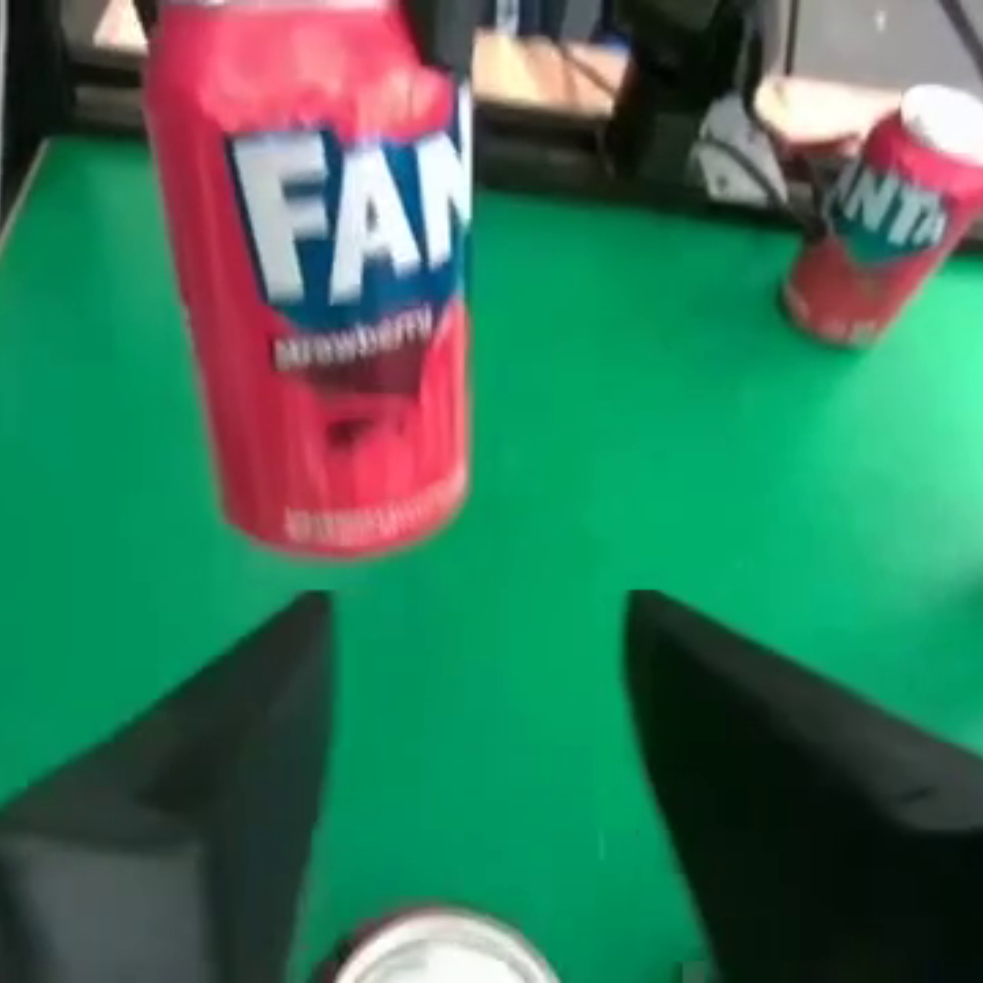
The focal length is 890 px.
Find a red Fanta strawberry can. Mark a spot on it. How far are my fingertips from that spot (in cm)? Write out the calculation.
Where the fingertips would meet: at (502, 638), depth ≈ 10.9 cm
Red Fanta strawberry can: at (307, 124), depth ≈ 15.0 cm
Ahead = object depth - fingertip depth = 15.0 - 10.9 = 4.1 cm
Right of the fingertips ≈ -2.9 cm
Down from the fingertips ≈ -8.0 cm
Straight-line distance = sqrt(ahead^2 + right^2 + down^2) = sqrt(4.1^2 + (-2.9)^2 + (-8.0)^2) = 9.4 cm
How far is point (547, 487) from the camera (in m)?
0.416
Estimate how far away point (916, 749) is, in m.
0.066
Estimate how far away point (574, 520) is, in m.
0.407
